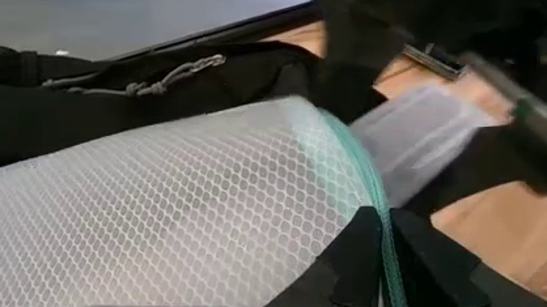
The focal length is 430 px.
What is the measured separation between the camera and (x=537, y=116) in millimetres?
133

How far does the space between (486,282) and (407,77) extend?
0.443 meters

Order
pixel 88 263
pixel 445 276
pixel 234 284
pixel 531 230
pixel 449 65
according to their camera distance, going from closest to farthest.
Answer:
pixel 445 276, pixel 234 284, pixel 88 263, pixel 531 230, pixel 449 65

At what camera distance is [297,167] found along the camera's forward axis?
152 millimetres

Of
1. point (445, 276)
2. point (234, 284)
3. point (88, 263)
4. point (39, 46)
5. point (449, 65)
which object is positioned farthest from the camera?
point (39, 46)

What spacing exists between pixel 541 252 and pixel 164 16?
2077mm

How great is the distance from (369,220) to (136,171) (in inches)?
4.73

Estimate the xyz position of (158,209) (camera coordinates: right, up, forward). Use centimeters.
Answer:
(-4.3, -2.1, 16.9)

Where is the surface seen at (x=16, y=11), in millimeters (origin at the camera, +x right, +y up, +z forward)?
(-1130, 635, 2065)

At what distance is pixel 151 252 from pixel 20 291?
0.053m

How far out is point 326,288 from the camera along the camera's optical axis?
0.212 feet

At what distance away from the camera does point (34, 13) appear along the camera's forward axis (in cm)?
206.5

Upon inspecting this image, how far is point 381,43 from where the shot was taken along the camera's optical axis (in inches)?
7.16

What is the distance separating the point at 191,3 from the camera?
223.7 centimetres

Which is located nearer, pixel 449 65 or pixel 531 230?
pixel 531 230

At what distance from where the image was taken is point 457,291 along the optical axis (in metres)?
0.060

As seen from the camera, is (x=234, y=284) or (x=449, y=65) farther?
(x=449, y=65)

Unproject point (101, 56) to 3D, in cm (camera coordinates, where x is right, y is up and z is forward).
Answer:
(-68.6, 39.3, 183.4)

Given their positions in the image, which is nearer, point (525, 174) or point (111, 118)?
point (525, 174)

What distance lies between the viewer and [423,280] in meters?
0.065

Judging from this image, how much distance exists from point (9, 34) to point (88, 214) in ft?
6.799

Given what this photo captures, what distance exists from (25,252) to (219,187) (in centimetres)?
8.4

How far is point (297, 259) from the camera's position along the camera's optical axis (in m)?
0.134
